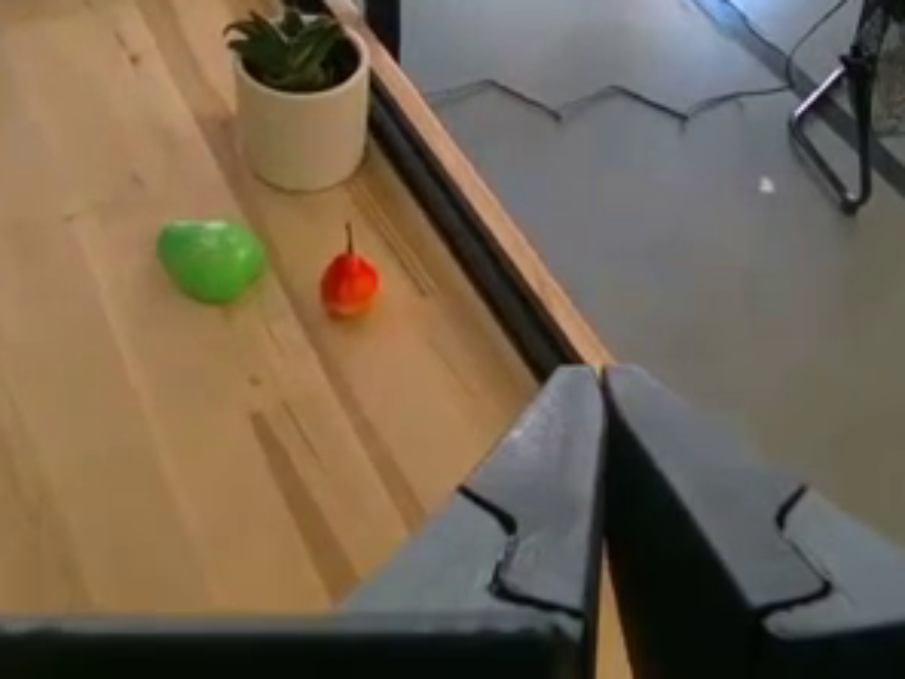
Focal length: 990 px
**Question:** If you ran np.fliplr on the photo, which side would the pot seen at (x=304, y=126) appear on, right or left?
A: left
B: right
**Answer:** B

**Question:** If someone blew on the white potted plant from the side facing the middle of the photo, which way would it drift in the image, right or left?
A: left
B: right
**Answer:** A

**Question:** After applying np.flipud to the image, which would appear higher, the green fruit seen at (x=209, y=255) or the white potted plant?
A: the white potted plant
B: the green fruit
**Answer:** B

